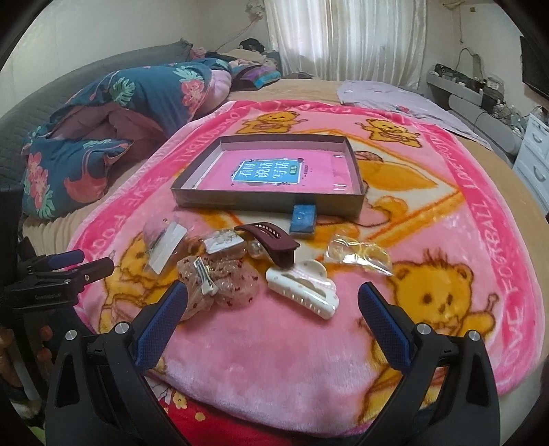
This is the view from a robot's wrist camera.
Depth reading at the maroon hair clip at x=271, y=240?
8.1 inches

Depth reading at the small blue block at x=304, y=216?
10.5 inches

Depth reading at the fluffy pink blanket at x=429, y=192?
12.4 inches

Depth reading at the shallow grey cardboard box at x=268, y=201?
11.6 inches

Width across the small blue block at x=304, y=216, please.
1.2 inches

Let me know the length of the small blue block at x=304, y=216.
1.8 inches

